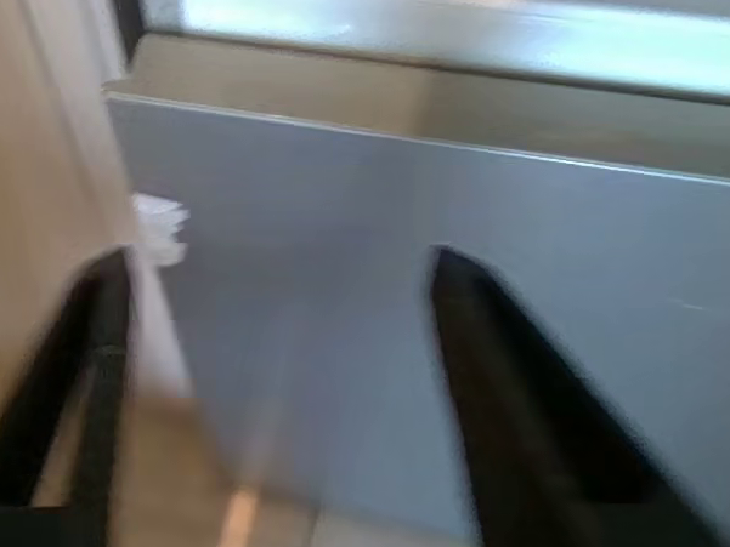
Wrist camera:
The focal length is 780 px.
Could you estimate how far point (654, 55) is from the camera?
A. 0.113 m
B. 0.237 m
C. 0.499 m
C. 0.499 m

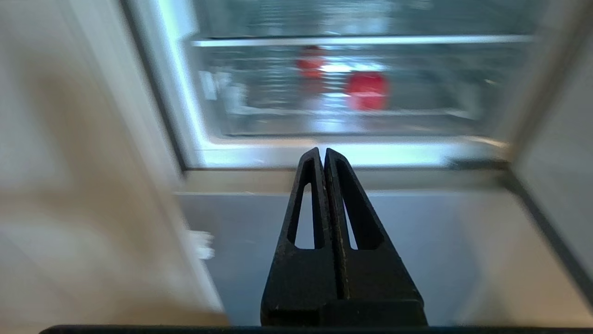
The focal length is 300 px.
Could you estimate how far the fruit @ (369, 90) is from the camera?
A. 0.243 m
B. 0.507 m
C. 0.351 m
B. 0.507 m

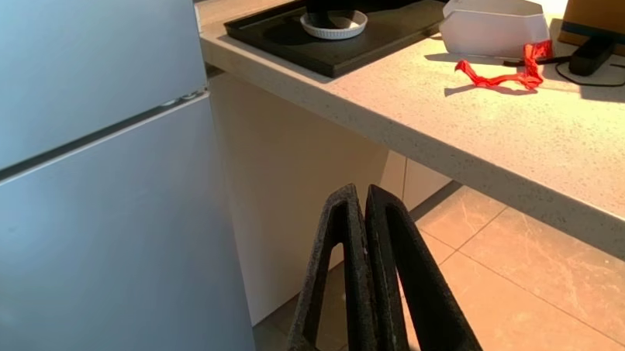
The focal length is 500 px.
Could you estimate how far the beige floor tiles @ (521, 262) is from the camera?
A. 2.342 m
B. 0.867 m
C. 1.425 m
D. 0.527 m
C. 1.425 m

